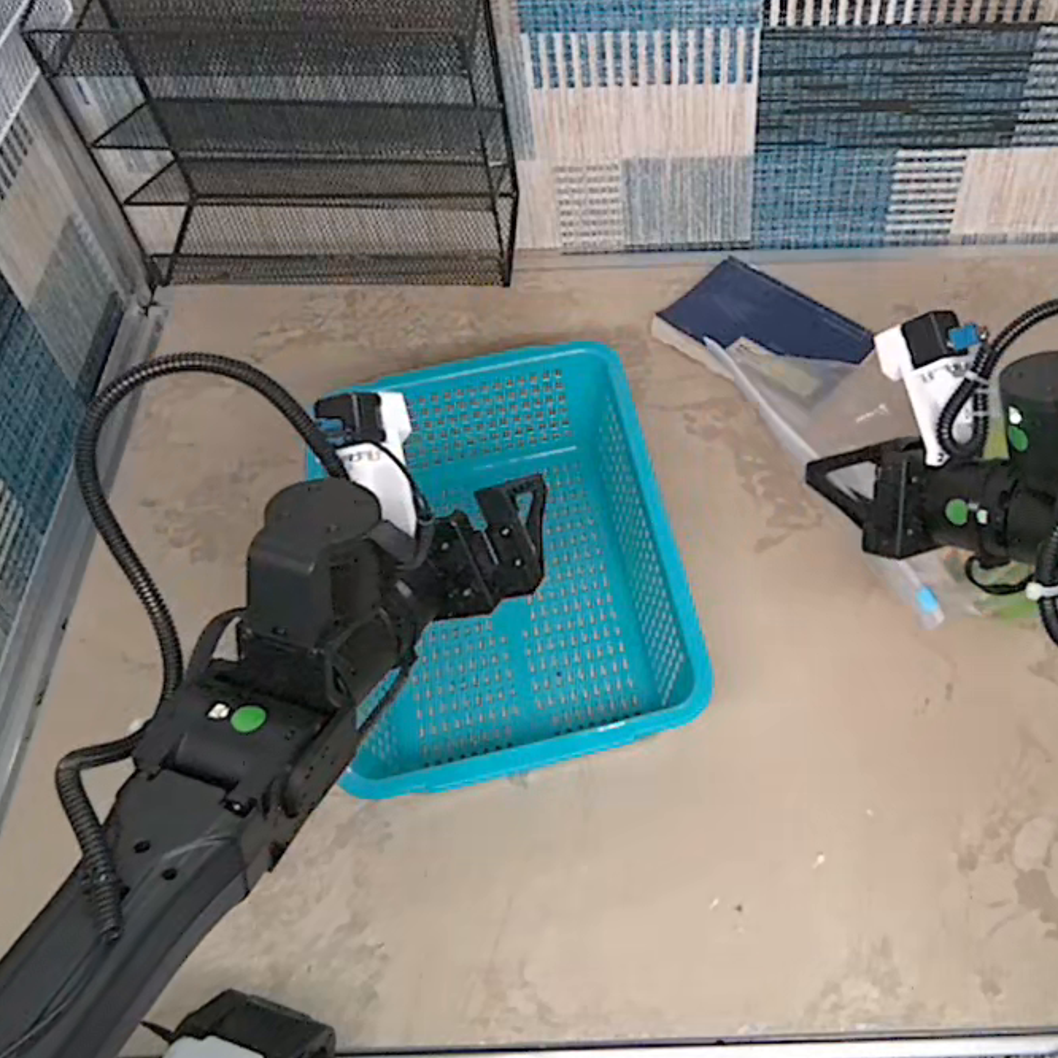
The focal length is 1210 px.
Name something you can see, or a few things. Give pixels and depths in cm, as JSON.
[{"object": "black wire shelf rack", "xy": [264, 107], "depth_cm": 112.0}]
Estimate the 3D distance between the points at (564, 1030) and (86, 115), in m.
0.878
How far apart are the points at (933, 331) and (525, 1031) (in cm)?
52.9
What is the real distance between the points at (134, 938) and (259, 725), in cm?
10.6
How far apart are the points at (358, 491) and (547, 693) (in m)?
0.378
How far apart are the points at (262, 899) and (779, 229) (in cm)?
76.8
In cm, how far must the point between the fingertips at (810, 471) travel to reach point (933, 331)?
13.8
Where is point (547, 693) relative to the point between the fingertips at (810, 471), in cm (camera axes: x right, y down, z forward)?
-19.1, 18.4, 12.9
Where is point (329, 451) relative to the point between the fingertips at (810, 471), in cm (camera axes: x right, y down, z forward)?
-28.4, -2.2, -14.3
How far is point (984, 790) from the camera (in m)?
0.889
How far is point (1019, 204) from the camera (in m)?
1.234
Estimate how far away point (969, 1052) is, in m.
0.793
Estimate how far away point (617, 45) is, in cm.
107.9
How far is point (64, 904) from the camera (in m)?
0.488
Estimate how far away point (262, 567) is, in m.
0.572
